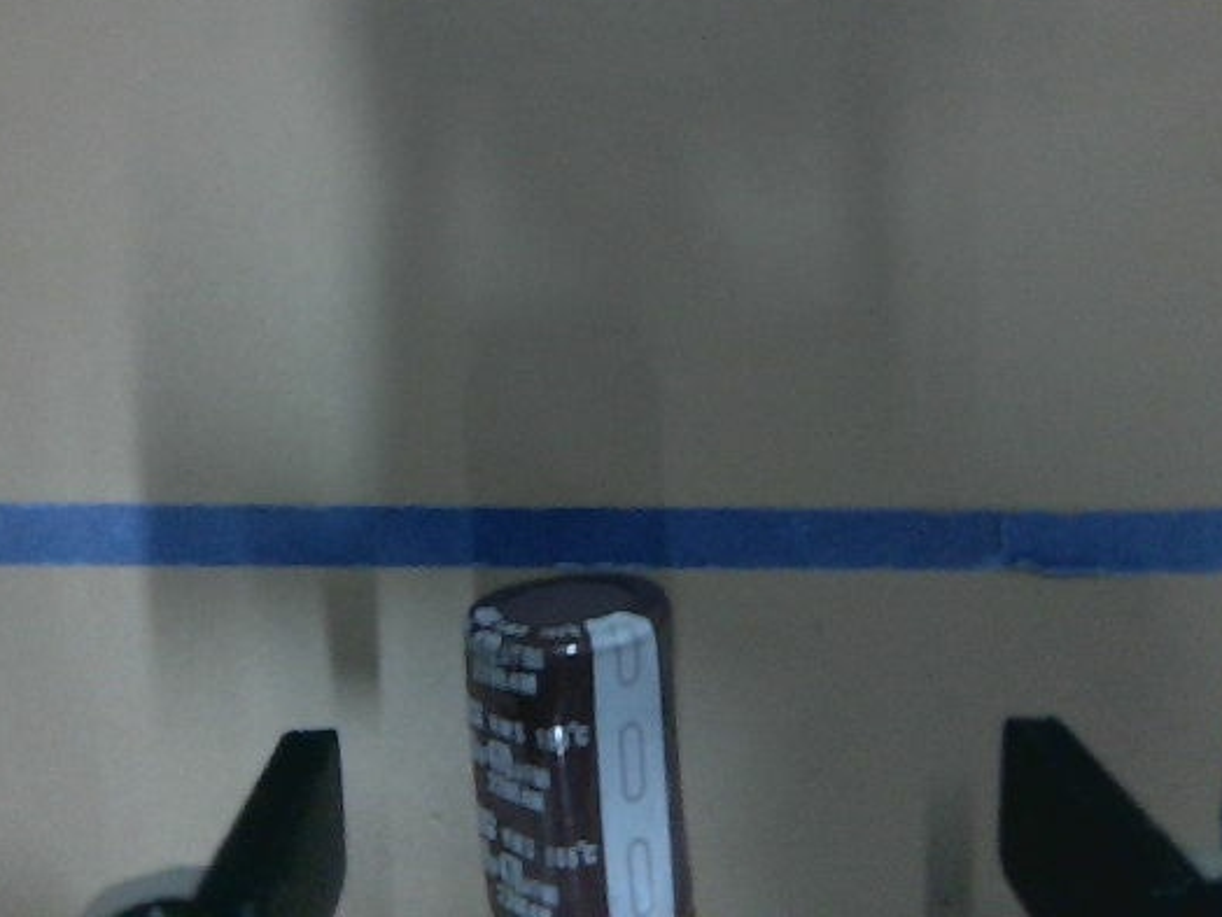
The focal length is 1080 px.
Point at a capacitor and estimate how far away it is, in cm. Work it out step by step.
Pixel: (567, 654)
Edge pixels: (474, 756), (674, 742)
Span in pixels = sqrt((674 - 474)**2 + (756 - 742)**2) = 200 px
Actual span ~ 2.7 cm
Depth = focal length * actual span / span in pixels = 1080 * 2.7 / 200 = 14.6 cm
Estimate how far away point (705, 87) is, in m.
0.159
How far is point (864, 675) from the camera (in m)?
0.168
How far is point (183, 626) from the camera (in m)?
0.169
